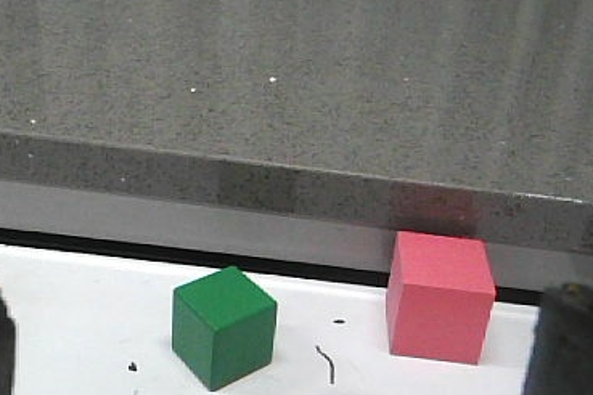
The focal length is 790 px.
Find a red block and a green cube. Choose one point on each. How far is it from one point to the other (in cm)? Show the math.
Red block: at (441, 293), depth ≈ 50.4 cm
Green cube: at (224, 317), depth ≈ 47.5 cm
Difference across the image ≈ 13.7 cm
Depth difference = 50.4 - 47.5 = 2.9 cm
Straight-line distance = √(difference across the image² + depth difference²) = √(13.7² + 2.9²) = 14.0 cm
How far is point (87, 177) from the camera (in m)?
0.573
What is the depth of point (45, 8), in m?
0.795
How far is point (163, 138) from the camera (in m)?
0.571
